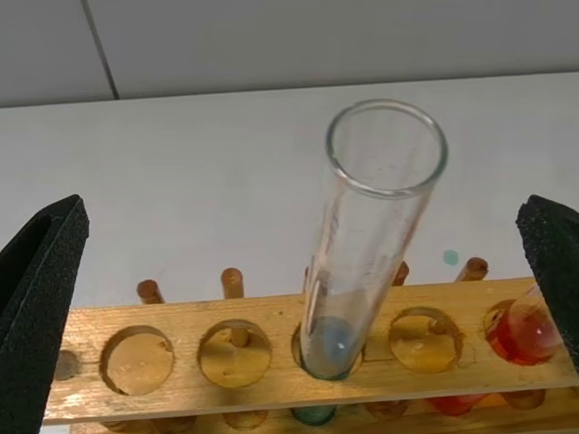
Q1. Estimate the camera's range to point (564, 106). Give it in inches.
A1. 14.1 inches

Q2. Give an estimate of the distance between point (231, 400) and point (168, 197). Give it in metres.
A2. 0.172 metres

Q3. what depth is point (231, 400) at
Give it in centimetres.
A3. 16.5 centimetres

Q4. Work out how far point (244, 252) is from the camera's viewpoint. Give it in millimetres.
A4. 295 millimetres

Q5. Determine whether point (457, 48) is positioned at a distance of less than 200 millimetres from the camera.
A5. no

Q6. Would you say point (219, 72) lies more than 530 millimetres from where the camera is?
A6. no

